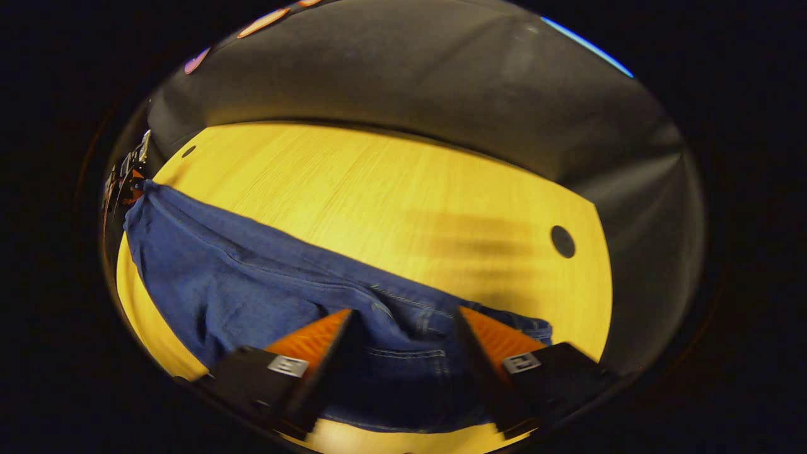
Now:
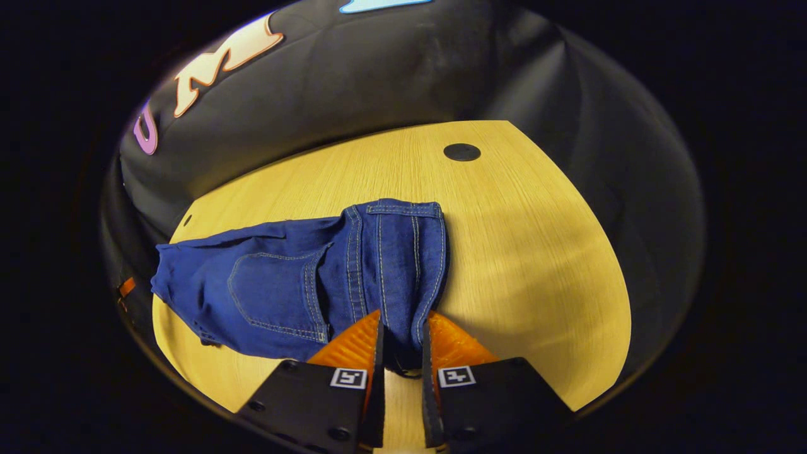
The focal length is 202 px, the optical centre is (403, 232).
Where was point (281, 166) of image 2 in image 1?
[339, 139]
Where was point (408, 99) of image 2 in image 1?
[539, 140]
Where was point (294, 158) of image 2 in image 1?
[361, 135]
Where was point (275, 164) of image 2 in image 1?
[330, 130]
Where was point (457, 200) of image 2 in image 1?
[548, 307]
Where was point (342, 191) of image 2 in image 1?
[441, 244]
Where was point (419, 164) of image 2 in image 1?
[529, 241]
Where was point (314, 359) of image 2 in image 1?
on the gripper
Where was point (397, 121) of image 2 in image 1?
[509, 154]
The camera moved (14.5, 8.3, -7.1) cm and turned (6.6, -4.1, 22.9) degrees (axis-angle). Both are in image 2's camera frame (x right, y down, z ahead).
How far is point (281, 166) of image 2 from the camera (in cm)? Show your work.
Match in image 1: (339, 139)
Lens distortion: too large to triangulate
Estimated depth ≈ 37.5 cm
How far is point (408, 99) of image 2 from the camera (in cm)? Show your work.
Match in image 1: (539, 140)
Lens distortion: too large to triangulate
Estimated depth ≈ 31.3 cm
